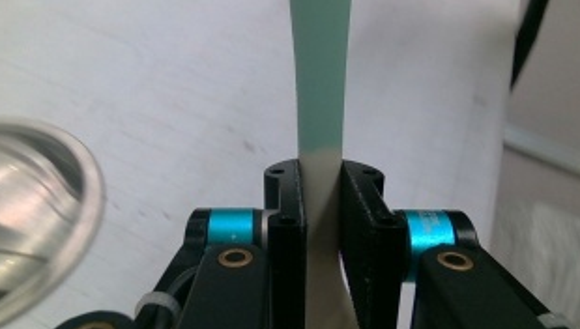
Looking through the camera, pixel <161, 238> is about 22.5 cm away.
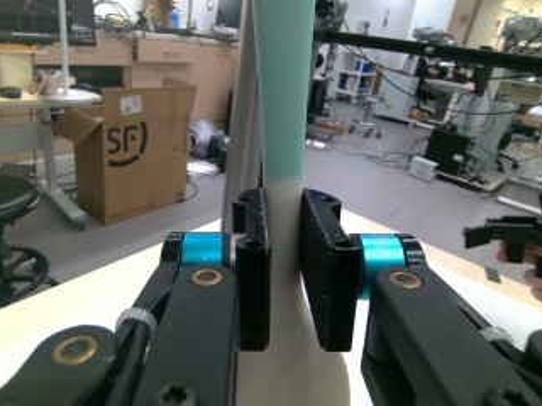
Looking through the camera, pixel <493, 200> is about 303.5 cm away.
